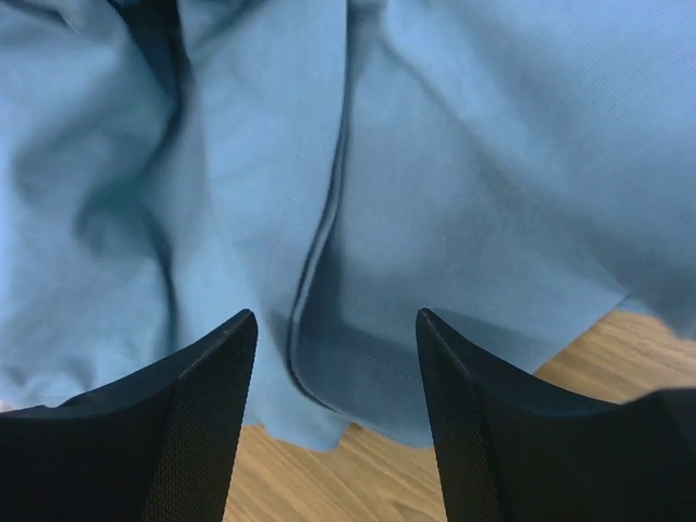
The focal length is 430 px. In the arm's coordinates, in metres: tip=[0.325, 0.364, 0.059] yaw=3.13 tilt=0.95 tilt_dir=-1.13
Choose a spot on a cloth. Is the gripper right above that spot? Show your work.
Cloth: pixel (334, 168)
Spot straight below the gripper: (351, 314)
Offset right in the image ≈ 0.000 m
Offset up in the image ≈ 0.053 m
Image right, in the arm's axes = (cos(yaw), sin(yaw)) = (cos(3.13), sin(3.13)) = (-1.000, 0.012)
Image up, in the arm's axes = (-sin(yaw), cos(yaw)) = (-0.012, -1.000)
Move = offset right × image right + offset up × image up = 0.000 × (-1.000, 0.012) + 0.053 × (-0.012, -1.000) = (-0.001, -0.053) m
New position = tip + move = (0.325, 0.364) + (-0.001, -0.053) = (0.324, 0.311) m
Length of the move = √((-0.001)² + (-0.053)²) = 0.053 m
Lined up (within 0.02 m)? 0.053 ≥ 0.02, so no
